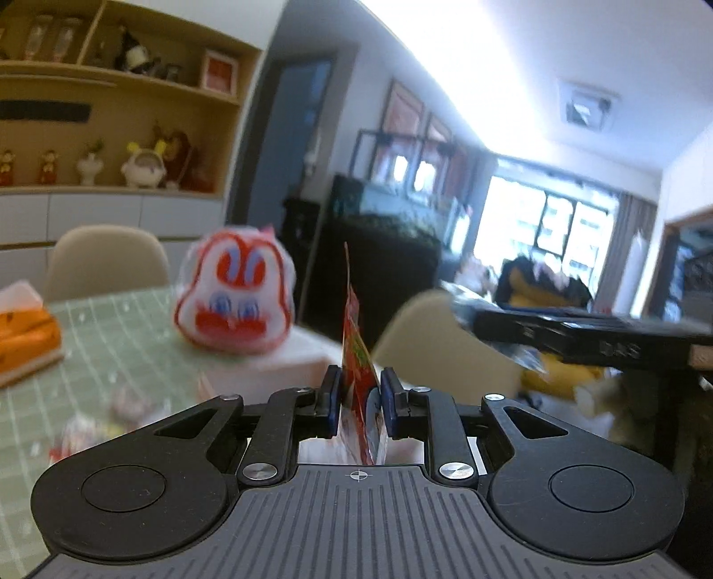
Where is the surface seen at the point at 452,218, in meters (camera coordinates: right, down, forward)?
(0.627, -0.509, 2.116)

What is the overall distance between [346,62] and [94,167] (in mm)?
2043

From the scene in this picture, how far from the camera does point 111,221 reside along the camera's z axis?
3.386ft

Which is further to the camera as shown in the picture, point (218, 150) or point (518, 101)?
point (518, 101)

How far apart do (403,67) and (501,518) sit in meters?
3.253

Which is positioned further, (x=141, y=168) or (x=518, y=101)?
(x=518, y=101)

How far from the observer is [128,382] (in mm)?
381

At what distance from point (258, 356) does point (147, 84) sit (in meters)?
1.280

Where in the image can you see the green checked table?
(103, 339)

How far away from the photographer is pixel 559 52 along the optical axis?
5.610ft

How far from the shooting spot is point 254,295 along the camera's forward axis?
53.3cm

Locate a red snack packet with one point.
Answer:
(357, 356)

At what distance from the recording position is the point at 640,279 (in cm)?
305.2

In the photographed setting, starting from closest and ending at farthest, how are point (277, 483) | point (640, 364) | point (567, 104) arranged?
point (277, 483)
point (640, 364)
point (567, 104)

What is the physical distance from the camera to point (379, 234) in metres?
2.261

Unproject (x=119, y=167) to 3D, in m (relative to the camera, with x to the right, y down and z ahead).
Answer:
(-1.068, -0.570, 1.138)

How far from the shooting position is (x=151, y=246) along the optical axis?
82.1 cm

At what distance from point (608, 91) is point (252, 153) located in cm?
342.3

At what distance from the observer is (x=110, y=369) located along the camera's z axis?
1.272 feet
